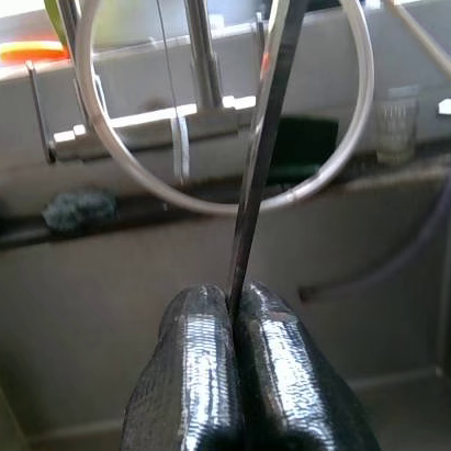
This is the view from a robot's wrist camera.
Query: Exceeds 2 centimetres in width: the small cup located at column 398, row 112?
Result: yes
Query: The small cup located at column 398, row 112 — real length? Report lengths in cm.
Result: 6.9
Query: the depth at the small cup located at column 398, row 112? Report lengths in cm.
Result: 37.2
